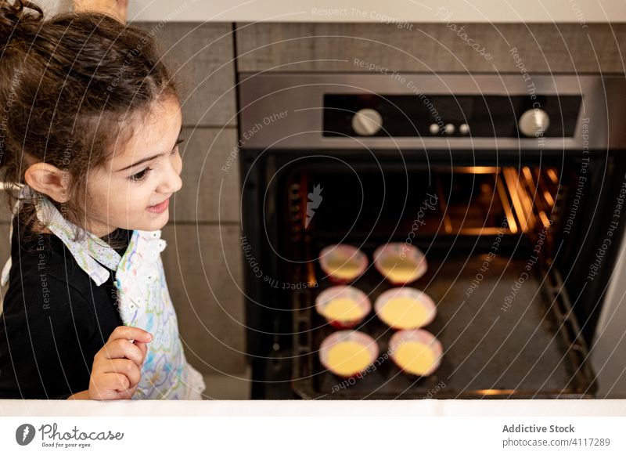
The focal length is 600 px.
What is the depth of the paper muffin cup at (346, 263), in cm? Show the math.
Opposite edges: (318, 261), (368, 261)
Actual size ≈ 8.3 cm
Size in the image = 368 - 318 = 50 px
Depth = focal length × actual size / size in the image = 600 × 8.3 / 50 = 99.6 cm
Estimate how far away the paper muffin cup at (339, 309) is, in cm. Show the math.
Opposite edges: (314, 306), (371, 306)
Actual size ≈ 9.0 cm
Size in the image = 371 - 314 = 57 px
Depth = focal length × actual size / size in the image = 600 × 9.0 / 57 = 94.7 cm
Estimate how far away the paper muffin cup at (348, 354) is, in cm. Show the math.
Opposite edges: (318, 353), (378, 353)
Actual size ≈ 9.1 cm
Size in the image = 378 - 318 = 60 px
Depth = focal length × actual size / size in the image = 600 × 9.1 / 60 = 91.0 cm
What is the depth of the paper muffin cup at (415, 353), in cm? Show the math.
Opposite edges: (388, 353), (443, 353)
Actual size ≈ 8.3 cm
Size in the image = 443 - 388 = 55 px
Depth = focal length × actual size / size in the image = 600 × 8.3 / 55 = 90.5 cm
